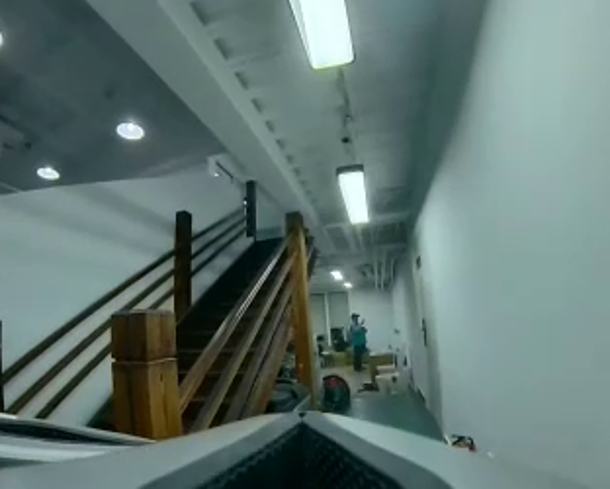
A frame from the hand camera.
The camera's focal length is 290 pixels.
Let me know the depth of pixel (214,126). 166.3 cm.
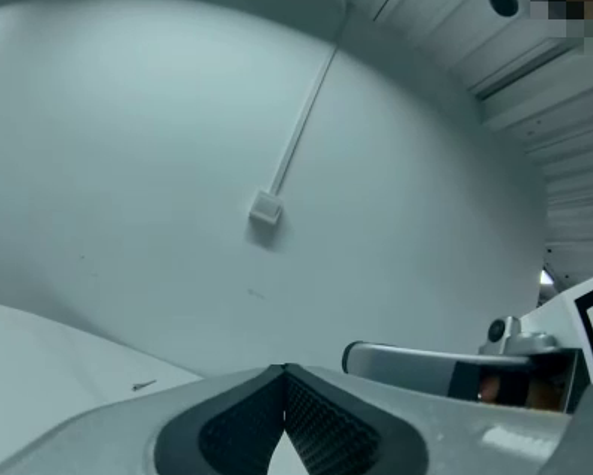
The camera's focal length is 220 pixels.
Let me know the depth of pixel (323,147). 80.4 cm.
